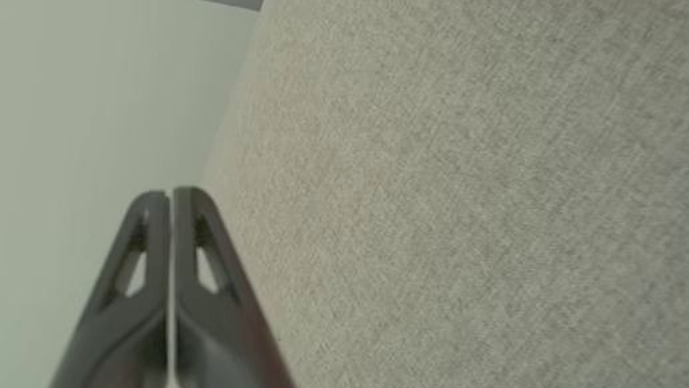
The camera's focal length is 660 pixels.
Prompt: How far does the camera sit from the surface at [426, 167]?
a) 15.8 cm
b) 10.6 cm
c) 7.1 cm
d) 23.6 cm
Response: d)

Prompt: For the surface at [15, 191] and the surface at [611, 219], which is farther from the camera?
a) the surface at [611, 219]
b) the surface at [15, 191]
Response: b)

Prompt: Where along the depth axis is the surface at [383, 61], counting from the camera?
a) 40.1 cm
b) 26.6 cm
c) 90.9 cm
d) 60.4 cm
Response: b)

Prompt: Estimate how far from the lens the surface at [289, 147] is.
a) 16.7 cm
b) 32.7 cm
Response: b)

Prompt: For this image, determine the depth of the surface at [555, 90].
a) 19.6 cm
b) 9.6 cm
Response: a)

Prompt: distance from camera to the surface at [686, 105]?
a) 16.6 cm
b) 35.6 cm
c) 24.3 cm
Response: a)

